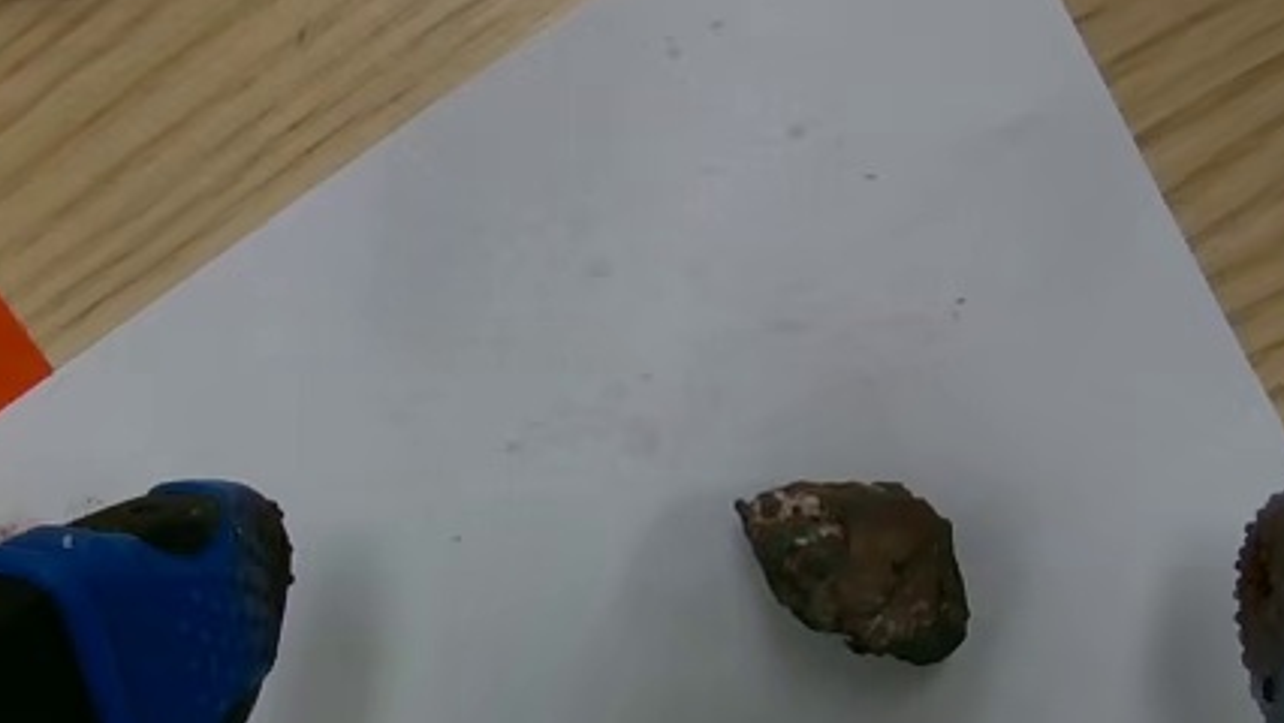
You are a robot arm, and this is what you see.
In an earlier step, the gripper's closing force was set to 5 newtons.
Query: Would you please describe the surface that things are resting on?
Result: There is a white sheet with some dark specks on it, lying on a light surface with wood grain.
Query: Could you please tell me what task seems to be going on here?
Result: The gripper seems to be getting ready to pick up, or to have just put down, a small brown lump.
Query: i need the depth for the white paper @ x=685, y=158
(in inches) Just the number.
Result: 5.1
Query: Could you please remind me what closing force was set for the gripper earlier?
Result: 5 newtons
Query: how wide would u say the small brown mineral @ x=860, y=564 is
(in inches) Just the number.
Result: 0.8
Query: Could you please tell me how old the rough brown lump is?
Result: I'm sorry, but its age can't be told from a photo.
